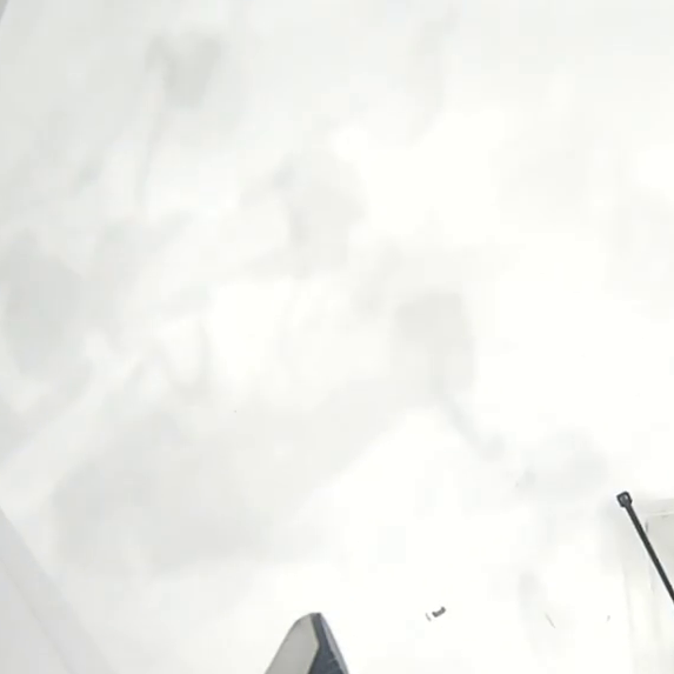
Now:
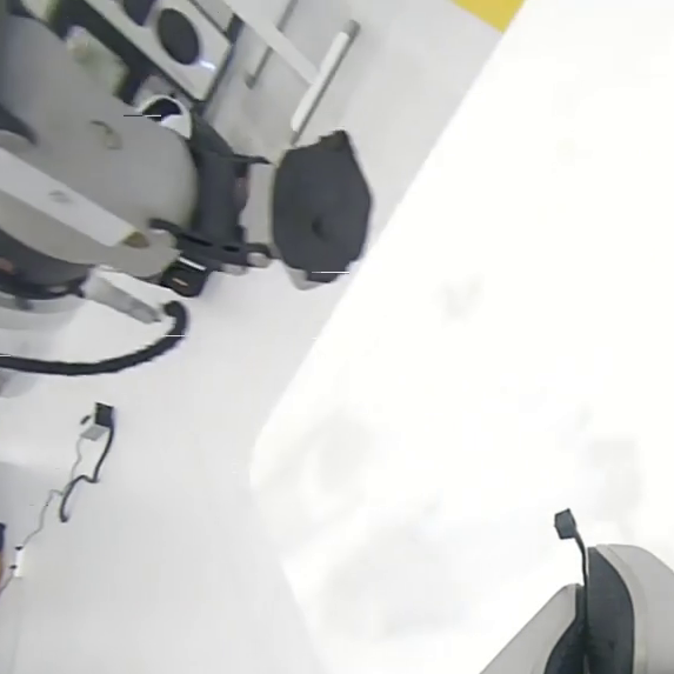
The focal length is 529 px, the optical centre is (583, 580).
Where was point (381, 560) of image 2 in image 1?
[133, 468]
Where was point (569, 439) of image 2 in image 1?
[374, 297]
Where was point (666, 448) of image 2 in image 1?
[500, 312]
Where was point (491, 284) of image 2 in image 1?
[228, 43]
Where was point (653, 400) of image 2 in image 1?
[479, 244]
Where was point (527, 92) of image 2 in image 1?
out of view
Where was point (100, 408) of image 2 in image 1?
out of view
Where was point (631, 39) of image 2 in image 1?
out of view
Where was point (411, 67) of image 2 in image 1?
out of view
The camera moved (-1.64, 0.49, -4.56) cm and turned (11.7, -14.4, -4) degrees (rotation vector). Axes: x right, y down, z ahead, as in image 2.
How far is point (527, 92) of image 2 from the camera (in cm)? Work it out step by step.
In image 1: out of view, so can't triangulate
Estimated depth ≈ 42.0 cm
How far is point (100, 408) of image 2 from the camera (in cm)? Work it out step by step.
In image 1: out of view, so can't triangulate
Estimated depth ≈ 289.3 cm
